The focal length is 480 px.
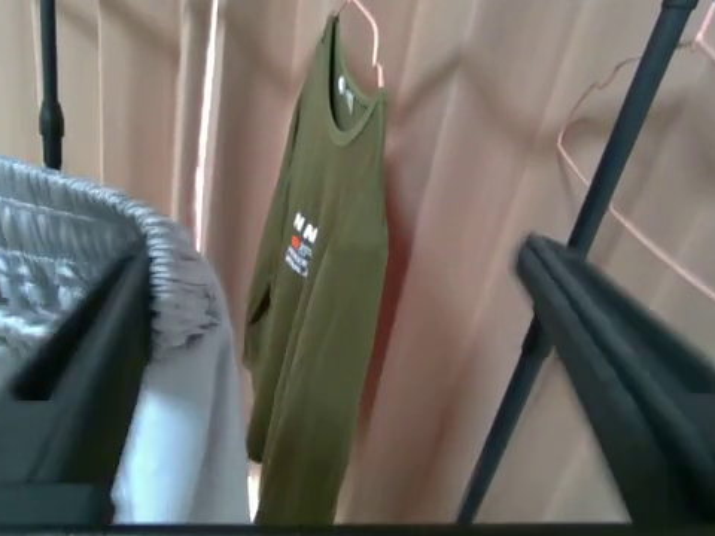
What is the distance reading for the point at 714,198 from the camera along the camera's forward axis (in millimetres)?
563

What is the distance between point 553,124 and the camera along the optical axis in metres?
0.596

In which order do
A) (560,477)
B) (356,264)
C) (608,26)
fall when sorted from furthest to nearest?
(560,477)
(608,26)
(356,264)

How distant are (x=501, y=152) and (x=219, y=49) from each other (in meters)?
0.421

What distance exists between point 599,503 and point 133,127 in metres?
0.982

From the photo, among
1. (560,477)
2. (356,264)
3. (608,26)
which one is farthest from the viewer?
(560,477)

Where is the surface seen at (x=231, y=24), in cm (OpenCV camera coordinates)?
(-18.2, -35.1, 67.3)

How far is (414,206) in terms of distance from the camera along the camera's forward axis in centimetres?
67.5

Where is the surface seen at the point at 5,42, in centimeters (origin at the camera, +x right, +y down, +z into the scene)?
(-67.3, -43.3, 84.6)

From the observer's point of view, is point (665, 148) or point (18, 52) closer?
point (665, 148)

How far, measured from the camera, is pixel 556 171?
24.04 inches

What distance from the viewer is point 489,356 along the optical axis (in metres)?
0.726

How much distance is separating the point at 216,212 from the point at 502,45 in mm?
495

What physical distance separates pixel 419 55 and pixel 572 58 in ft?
0.577

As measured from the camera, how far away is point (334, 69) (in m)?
0.492

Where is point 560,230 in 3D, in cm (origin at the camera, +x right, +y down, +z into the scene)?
(25.6, -4.8, 63.5)

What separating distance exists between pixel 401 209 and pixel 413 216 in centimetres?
2.0

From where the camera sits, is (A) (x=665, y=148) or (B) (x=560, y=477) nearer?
(A) (x=665, y=148)

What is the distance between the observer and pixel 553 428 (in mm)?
722

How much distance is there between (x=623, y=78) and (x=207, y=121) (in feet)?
1.801

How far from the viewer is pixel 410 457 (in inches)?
33.43

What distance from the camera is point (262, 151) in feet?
2.593

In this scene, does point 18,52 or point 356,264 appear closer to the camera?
point 356,264
